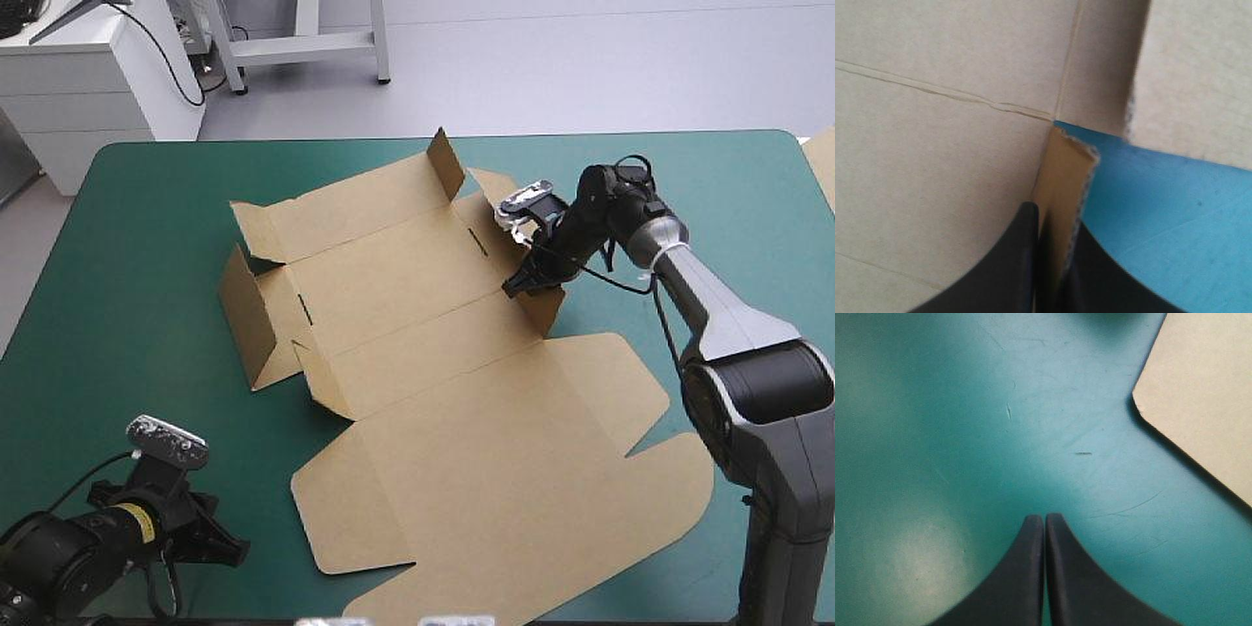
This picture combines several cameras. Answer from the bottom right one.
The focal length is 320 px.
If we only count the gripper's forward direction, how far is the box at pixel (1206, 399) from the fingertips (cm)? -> 8.4
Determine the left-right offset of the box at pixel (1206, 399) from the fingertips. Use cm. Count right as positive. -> 9.4
